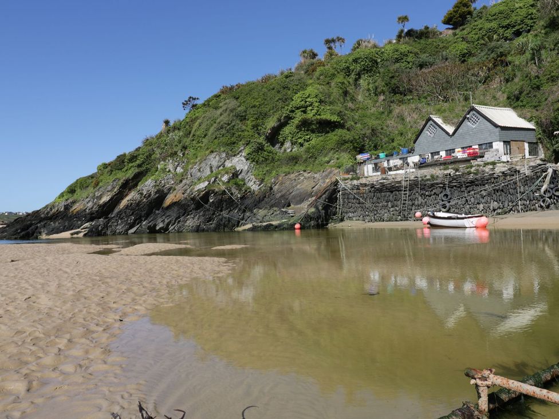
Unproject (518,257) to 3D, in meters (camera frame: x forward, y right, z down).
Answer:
(14.77, 9.30, 1.86)

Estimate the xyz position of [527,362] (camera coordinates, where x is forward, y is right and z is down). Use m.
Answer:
(5.48, 3.58, 2.21)

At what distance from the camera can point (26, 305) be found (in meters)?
9.02

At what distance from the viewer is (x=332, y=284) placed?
1140cm

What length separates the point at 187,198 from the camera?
47312 millimetres

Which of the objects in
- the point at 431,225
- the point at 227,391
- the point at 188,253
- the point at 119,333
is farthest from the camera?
the point at 431,225

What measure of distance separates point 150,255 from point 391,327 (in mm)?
15550

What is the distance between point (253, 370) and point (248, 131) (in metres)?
48.7

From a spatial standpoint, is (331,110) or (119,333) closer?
(119,333)

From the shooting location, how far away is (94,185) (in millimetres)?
58062

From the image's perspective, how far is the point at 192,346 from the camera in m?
6.71

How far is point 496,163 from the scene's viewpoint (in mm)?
32031

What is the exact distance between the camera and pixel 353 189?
39562 mm

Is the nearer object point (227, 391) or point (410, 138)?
point (227, 391)

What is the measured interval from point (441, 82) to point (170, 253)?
4726 cm

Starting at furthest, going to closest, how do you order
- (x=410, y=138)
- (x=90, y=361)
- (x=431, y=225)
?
1. (x=410, y=138)
2. (x=431, y=225)
3. (x=90, y=361)

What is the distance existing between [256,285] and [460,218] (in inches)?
878

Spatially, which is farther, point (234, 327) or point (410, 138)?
point (410, 138)

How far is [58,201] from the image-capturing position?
2365 inches

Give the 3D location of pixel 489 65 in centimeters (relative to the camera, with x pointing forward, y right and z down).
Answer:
(5250, 2903, -1992)

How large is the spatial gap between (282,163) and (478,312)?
4027cm

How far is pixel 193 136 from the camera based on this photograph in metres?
57.7

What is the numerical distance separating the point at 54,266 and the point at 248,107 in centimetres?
4500
